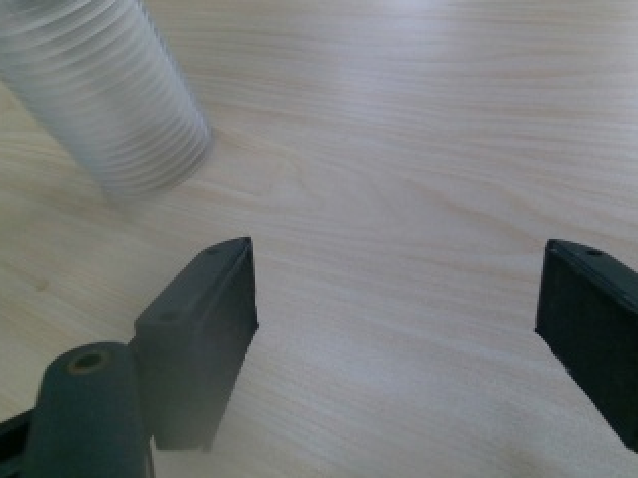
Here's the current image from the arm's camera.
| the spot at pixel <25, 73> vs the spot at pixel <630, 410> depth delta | 0.121m |
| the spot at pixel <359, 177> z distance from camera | 0.209m |
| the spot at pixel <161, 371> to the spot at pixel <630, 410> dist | 0.078m |
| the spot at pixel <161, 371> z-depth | 0.071m |
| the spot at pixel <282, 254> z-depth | 0.192m |
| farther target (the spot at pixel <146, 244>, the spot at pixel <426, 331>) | the spot at pixel <146, 244> |
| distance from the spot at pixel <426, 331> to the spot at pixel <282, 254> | 0.071m |
